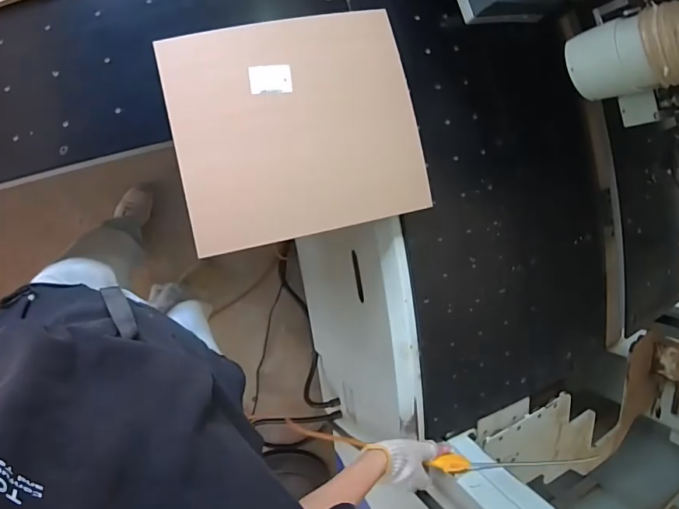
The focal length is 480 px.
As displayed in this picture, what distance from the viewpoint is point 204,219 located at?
639mm

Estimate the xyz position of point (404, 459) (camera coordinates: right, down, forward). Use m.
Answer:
(0.119, 0.314, 0.701)

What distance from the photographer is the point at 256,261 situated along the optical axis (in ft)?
5.013

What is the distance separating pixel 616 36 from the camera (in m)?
0.532

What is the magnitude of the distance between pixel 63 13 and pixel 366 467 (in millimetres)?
792

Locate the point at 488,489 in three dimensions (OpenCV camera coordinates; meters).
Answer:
(0.259, 0.359, 0.667)

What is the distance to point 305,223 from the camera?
26.58 inches

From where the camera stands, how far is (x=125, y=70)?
597 mm

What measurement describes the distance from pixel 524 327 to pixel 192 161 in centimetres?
66.0

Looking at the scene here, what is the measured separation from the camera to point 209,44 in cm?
61.7

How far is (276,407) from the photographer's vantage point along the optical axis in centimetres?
154.5

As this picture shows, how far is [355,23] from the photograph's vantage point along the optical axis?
676 mm

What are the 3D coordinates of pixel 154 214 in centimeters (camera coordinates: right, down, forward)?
(-55.2, -12.0, 135.4)

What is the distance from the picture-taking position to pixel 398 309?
78.6cm
